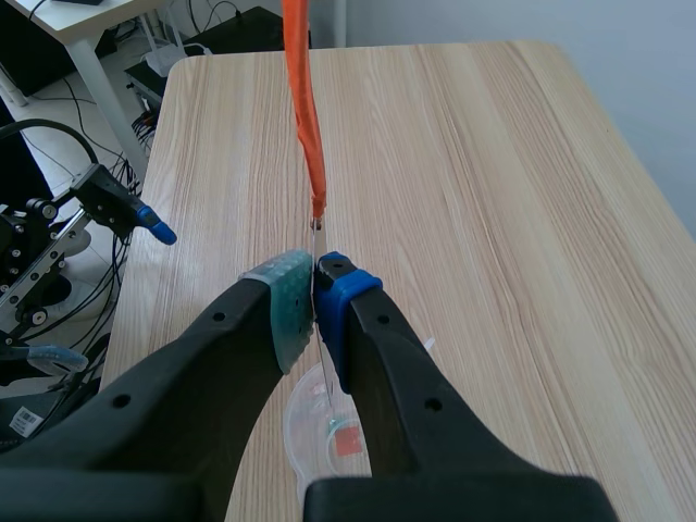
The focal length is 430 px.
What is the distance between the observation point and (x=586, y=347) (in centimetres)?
38.6

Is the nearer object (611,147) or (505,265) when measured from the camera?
(505,265)

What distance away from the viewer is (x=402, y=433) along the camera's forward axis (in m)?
0.062

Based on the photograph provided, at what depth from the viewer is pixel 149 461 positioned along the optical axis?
6.2 cm

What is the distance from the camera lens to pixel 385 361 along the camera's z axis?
7.7cm

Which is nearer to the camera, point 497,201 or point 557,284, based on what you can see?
point 557,284

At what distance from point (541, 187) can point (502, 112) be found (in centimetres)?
13.4

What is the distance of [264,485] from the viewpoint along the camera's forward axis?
323mm

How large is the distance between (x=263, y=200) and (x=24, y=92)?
6.074ft

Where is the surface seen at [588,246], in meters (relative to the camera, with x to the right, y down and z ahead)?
(0.247, -0.013, 0.447)

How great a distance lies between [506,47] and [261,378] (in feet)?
2.291

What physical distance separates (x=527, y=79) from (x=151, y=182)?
0.522 metres

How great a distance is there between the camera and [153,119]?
1053 mm

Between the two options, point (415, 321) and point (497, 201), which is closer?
point (415, 321)

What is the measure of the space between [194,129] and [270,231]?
0.631 feet

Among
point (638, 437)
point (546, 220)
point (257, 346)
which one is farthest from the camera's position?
point (546, 220)

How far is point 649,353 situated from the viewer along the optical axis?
38.3 cm

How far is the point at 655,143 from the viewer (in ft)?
2.333

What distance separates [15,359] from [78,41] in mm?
643

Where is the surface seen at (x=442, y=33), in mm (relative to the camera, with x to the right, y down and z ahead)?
(226, -587, 1098)

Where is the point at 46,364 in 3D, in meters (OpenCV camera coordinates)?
(-0.189, 0.065, 0.257)

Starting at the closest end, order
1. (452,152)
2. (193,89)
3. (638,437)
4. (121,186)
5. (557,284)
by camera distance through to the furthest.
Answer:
(121,186)
(638,437)
(557,284)
(452,152)
(193,89)

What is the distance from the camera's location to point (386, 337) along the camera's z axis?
0.275 ft
